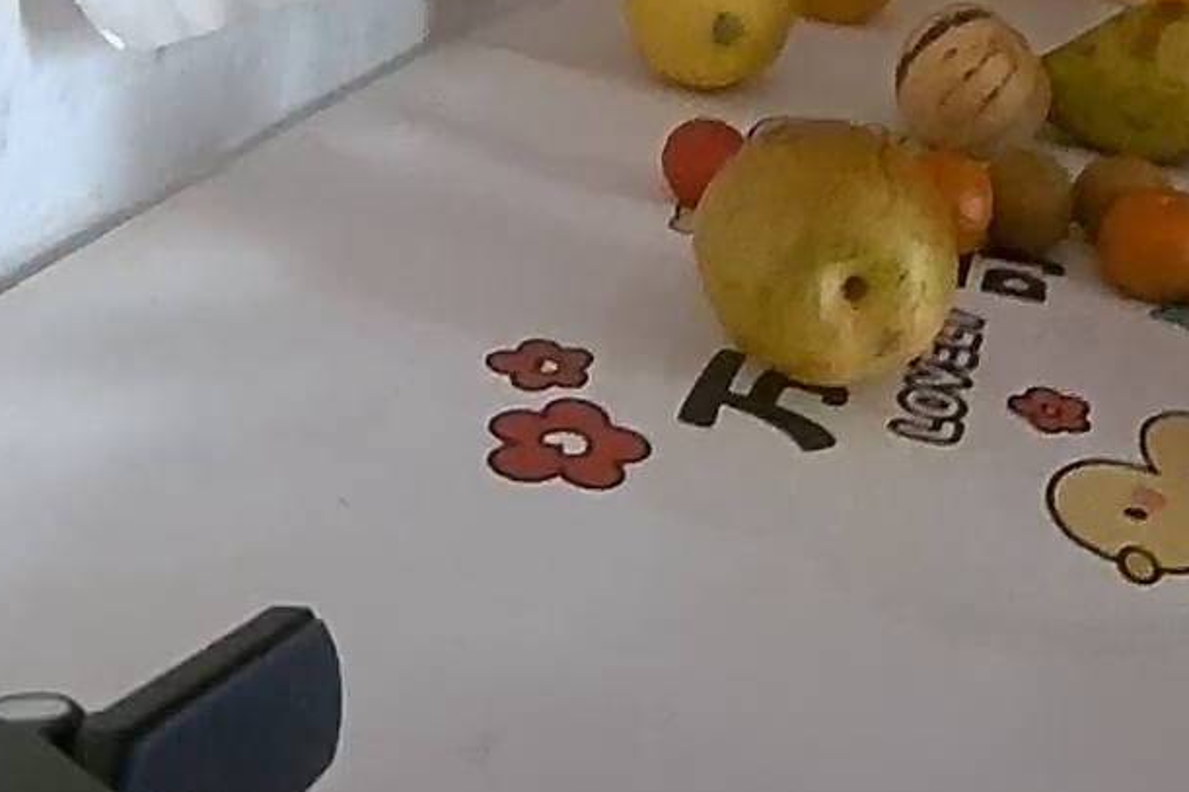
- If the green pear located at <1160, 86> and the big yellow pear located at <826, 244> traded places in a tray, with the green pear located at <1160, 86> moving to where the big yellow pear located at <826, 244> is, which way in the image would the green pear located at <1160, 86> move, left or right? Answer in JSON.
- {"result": "left"}
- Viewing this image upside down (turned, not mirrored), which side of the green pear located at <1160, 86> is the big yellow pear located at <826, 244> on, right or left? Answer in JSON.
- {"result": "right"}
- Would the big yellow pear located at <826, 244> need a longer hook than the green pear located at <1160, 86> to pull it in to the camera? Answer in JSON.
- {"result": "no"}
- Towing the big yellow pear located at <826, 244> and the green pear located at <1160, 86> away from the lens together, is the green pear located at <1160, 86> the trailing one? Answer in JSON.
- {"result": "no"}
